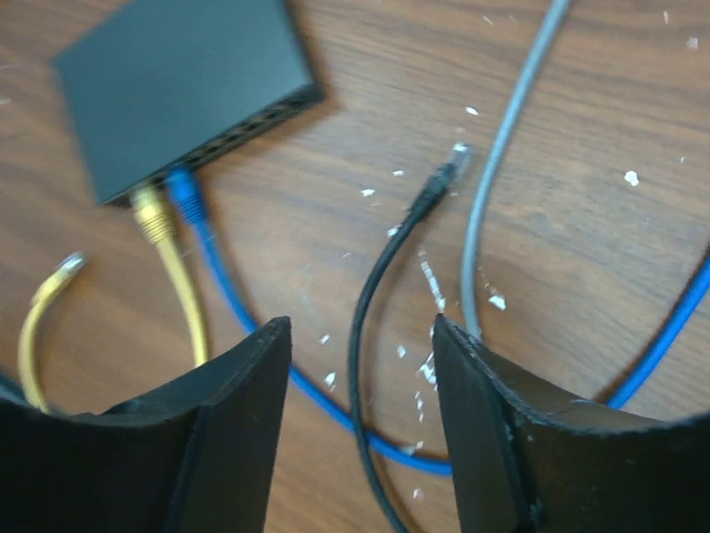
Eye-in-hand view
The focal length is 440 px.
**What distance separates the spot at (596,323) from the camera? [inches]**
8.2 inches

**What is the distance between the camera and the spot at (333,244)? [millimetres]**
248 millimetres

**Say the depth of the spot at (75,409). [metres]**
0.320 metres

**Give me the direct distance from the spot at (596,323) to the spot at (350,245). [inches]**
5.2 inches

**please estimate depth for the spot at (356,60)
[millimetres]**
238 millimetres

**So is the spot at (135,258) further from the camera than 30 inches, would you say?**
No

